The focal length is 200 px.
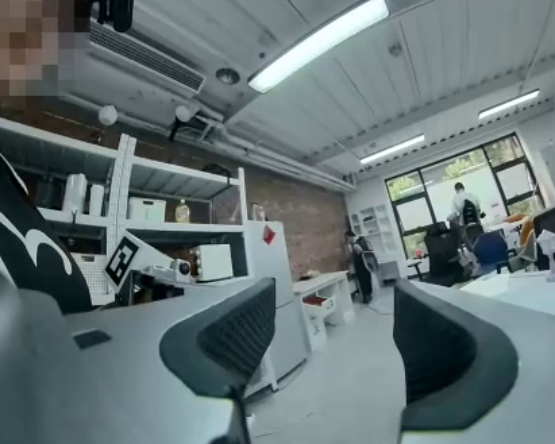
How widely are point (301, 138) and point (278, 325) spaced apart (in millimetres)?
2619

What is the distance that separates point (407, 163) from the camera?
3.96m

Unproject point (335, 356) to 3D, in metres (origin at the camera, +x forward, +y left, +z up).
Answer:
(1.932, -0.527, -1.422)

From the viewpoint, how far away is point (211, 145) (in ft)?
7.29

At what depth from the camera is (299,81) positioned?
73.67 inches

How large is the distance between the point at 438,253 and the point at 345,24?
105.73 inches

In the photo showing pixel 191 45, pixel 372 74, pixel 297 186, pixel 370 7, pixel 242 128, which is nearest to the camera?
pixel 370 7

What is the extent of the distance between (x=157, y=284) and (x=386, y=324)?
9.352ft

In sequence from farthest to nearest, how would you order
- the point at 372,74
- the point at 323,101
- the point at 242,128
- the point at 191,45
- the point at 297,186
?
the point at 297,186 > the point at 242,128 > the point at 323,101 > the point at 372,74 > the point at 191,45

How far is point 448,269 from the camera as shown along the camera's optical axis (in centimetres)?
194.2

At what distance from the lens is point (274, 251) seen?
2.08 m

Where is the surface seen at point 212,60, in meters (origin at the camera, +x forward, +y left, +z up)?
(1.553, 0.687, 1.452)

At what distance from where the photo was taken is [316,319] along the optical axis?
7.702ft

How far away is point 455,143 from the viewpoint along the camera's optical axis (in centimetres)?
314.6

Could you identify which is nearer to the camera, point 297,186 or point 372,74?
point 372,74

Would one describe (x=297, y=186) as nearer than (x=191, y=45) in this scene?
No

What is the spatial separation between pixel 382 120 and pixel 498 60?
1986 millimetres

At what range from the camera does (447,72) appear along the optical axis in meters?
1.53

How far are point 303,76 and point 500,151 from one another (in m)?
4.72

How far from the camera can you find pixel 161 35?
1241 mm

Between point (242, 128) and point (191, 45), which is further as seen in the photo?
point (242, 128)

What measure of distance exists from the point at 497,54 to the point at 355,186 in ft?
12.99

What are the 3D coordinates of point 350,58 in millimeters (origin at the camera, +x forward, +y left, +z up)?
(1547, -669, 1642)
